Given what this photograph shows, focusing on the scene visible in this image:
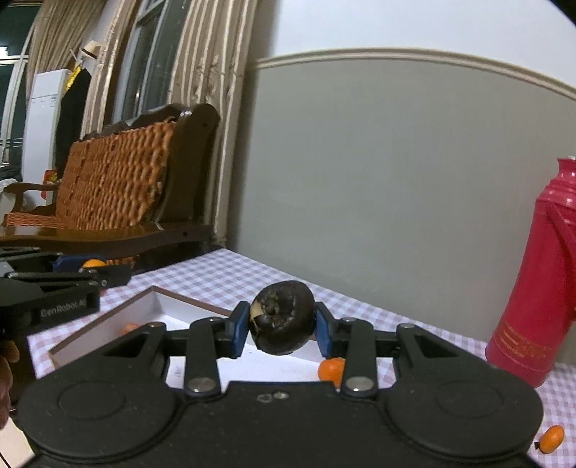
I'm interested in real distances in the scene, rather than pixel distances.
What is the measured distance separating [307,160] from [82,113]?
2.019m

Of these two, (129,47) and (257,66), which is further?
(129,47)

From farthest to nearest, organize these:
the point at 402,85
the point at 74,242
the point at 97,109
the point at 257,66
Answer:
the point at 97,109, the point at 257,66, the point at 402,85, the point at 74,242

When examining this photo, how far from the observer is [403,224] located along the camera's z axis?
50.8cm

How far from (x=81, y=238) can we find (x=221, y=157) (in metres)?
0.421

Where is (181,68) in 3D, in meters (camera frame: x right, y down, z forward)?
(-0.333, -0.581, 0.713)

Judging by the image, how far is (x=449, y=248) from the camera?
45.6cm

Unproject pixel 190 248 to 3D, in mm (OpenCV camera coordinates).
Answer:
(-248, 16, 702)

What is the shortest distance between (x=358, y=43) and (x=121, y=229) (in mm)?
729

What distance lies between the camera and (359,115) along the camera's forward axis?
52.3 centimetres

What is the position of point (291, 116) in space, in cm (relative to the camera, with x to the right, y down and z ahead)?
(2.4, -31.7, 62.3)

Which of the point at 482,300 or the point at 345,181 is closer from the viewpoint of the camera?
the point at 482,300

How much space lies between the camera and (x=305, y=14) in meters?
0.561

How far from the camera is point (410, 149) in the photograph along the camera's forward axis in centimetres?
47.4

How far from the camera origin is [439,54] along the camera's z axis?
15.20 inches

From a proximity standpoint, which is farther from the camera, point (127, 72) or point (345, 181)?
point (127, 72)

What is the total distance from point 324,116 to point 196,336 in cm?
60.3

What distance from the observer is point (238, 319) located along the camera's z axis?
11.0 centimetres

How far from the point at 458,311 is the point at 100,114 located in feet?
7.127

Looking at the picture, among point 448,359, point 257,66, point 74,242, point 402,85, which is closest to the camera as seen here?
point 448,359

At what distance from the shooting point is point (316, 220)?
62.5cm

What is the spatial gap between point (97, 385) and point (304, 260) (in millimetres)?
622

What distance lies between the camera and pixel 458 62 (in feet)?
1.200
